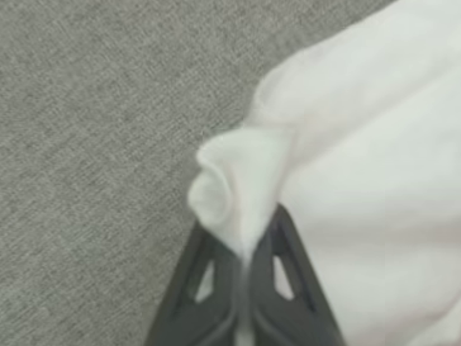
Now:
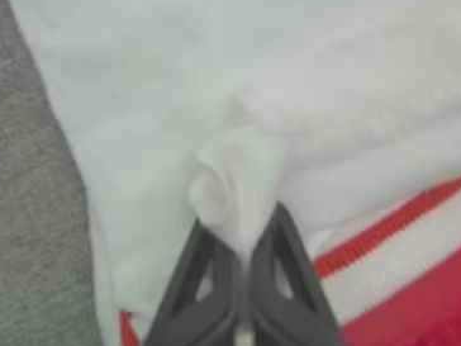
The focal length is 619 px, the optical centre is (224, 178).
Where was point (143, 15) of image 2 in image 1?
out of view
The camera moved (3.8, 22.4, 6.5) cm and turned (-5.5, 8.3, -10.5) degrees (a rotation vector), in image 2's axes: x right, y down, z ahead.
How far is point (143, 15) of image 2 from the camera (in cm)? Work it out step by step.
Same point in image 1: out of view, so can't triangulate
Depth by eye ~ 10.2 cm
